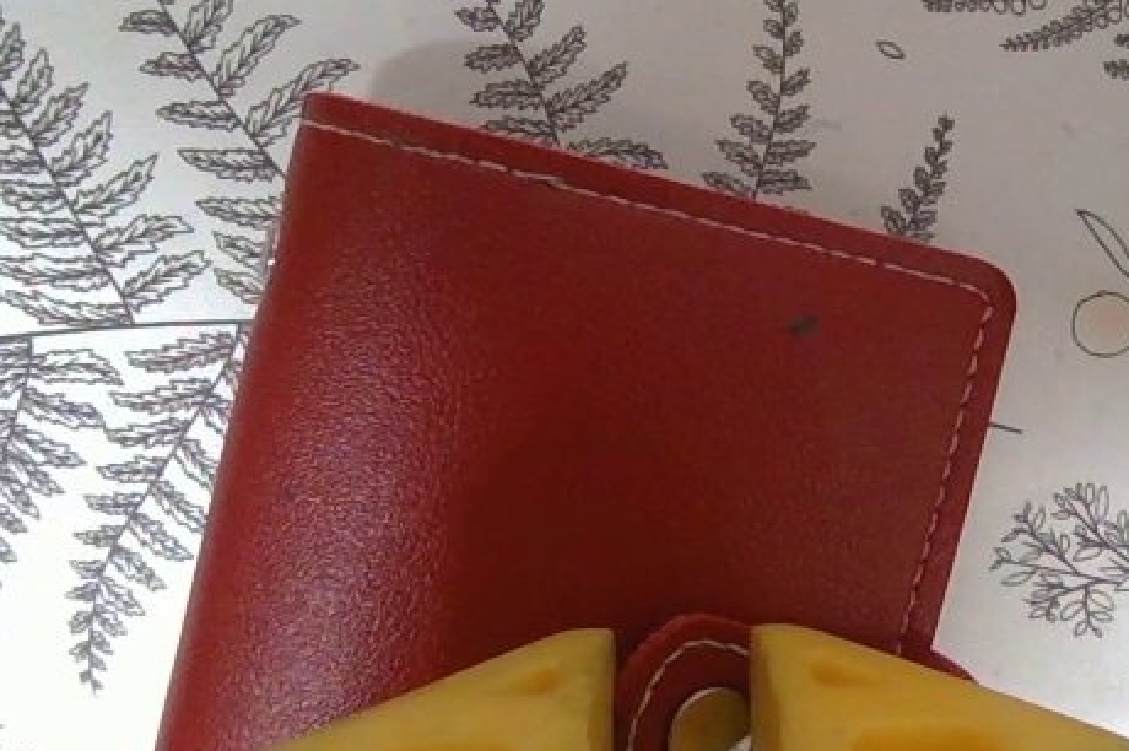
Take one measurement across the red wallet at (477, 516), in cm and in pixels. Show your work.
Actual size ≈ 6.8 cm
Edge pixels: (225, 458), (935, 623)
Size in the image = √((935 − 225)² + (623 − 458)²) = 729 px
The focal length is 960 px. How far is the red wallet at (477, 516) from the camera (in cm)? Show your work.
Depth = focal length × actual size ÷ size in the image = 960 × 6.8 ÷ 729 = 9.0 cm
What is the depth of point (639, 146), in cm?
10.8
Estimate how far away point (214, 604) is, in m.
0.087
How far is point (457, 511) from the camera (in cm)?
8.6
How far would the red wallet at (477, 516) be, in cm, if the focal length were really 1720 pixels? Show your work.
Depth = focal length × actual size ÷ size in the image = 1720 × 6.8 ÷ 729 = 16.0 cm
